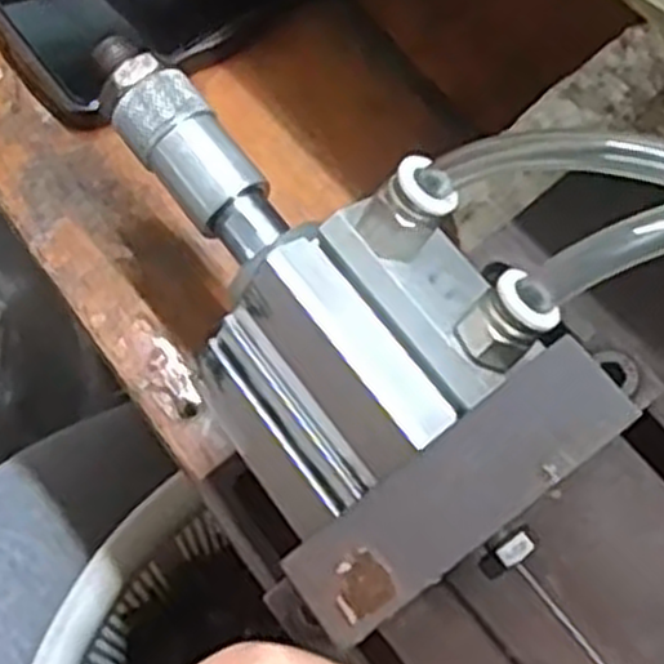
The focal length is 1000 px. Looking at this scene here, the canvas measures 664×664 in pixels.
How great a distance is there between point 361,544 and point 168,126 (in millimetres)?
115

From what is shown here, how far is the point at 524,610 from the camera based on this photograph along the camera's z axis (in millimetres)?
258

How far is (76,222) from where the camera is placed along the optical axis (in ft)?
1.032

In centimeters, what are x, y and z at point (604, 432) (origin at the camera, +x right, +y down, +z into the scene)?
(4.9, 1.7, 19.3)

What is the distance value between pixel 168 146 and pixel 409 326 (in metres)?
0.080

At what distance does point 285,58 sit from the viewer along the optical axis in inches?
13.39

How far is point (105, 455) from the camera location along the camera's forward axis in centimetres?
51.6

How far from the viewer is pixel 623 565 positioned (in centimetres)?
25.5

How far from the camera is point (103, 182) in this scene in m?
0.321

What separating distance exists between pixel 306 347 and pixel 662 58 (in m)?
0.146

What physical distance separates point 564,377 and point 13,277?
0.495 m

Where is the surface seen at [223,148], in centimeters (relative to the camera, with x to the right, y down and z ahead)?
(-2.7, -4.6, 24.7)

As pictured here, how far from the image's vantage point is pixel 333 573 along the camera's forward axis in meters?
0.194

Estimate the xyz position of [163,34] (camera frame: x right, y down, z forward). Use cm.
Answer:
(-5.8, -10.3, 33.3)

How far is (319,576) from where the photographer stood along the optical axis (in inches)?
7.67

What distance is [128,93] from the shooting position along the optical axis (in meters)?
0.250
